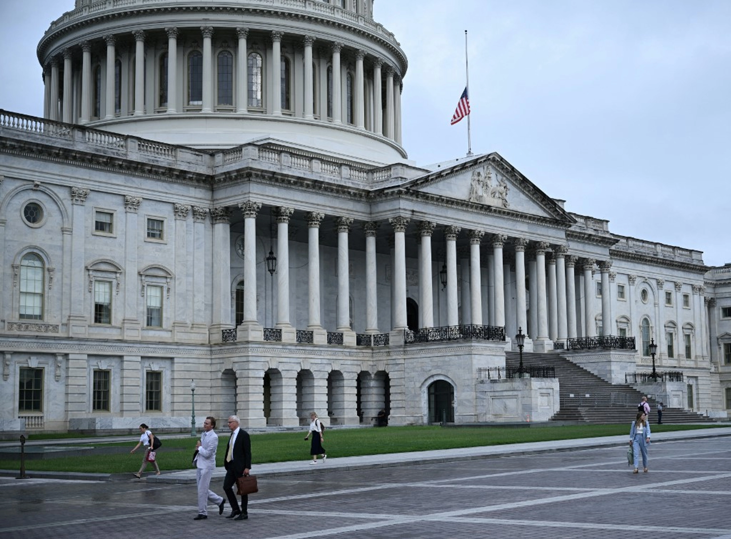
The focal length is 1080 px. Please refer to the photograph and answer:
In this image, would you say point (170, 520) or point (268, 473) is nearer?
point (170, 520)

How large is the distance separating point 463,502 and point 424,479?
595 centimetres

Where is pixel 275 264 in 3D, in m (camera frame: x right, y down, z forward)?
(-5.44, -0.31, 65.19)

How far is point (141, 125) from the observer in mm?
74250

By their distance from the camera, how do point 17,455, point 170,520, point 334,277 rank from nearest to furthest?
point 170,520
point 17,455
point 334,277

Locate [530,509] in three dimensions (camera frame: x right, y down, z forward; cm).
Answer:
(305, 441, 1983)

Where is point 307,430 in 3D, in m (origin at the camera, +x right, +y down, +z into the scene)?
(-3.05, 8.50, 56.81)

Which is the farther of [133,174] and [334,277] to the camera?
[334,277]

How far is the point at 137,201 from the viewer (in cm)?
5872

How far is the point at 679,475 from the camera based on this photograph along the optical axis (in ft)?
86.7

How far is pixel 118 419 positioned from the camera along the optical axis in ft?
178

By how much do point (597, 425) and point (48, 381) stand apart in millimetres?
28054

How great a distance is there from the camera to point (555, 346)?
255ft

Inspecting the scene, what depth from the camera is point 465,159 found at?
71.5 metres

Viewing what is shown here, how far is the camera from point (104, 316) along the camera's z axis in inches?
2259

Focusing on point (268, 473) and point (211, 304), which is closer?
point (268, 473)

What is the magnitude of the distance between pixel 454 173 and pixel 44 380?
29.3m

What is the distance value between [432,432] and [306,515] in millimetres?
30517

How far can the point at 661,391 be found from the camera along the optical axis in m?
68.3

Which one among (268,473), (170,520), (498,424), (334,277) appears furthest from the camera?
(334,277)

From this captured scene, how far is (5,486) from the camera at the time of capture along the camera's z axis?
92.3ft

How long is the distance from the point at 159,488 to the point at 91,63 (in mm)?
58159

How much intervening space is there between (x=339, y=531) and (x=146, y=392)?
140 feet
